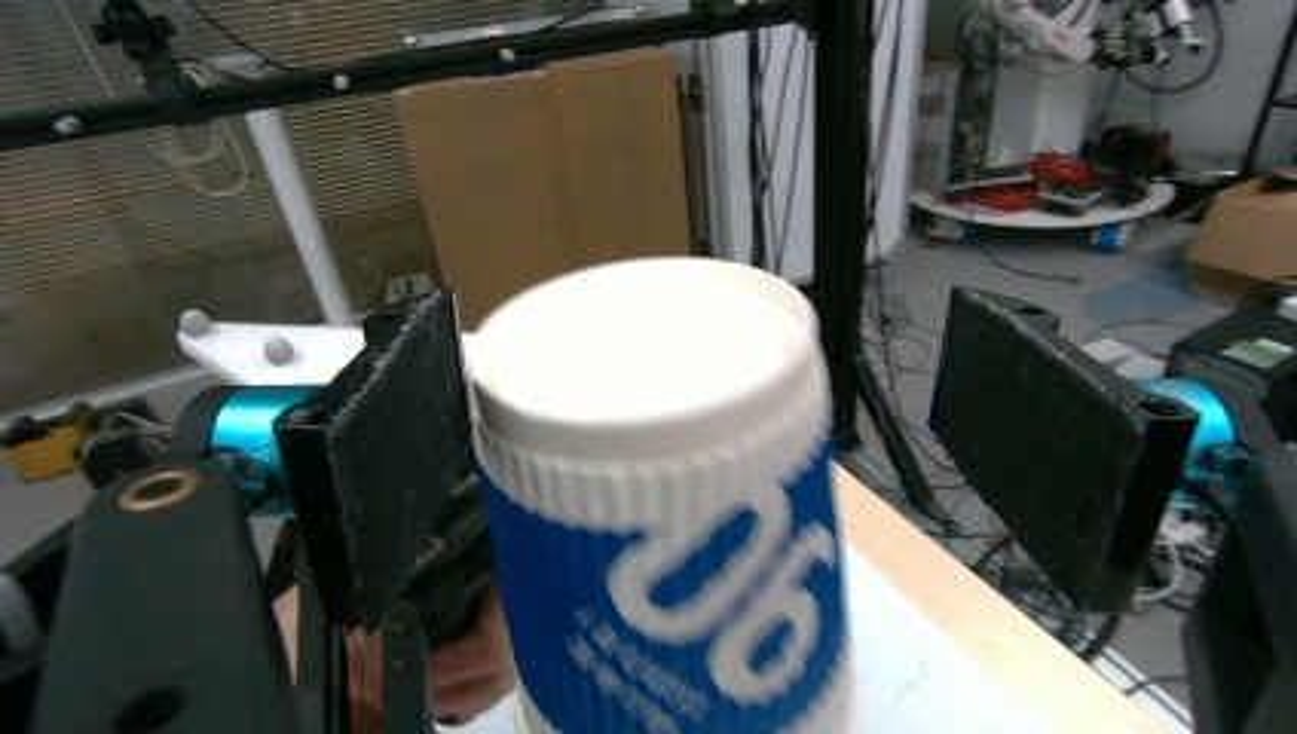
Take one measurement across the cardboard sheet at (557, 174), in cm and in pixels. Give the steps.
Physical size ≈ 71.3 cm
Edges: (423, 211), (680, 142)
Size in the image = sqrt((680 - 423)^2 + (211 - 142)^2) = 266 px
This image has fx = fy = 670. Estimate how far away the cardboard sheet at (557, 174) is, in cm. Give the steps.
Depth = focal length * physical size / size in the image = 670 * 71.3 / 266 = 179.6 cm
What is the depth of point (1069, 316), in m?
2.084
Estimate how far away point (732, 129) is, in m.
1.860
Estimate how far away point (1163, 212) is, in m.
2.638
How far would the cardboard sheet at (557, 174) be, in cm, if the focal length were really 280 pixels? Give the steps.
Depth = focal length * physical size / size in the image = 280 * 71.3 / 266 = 75.1 cm
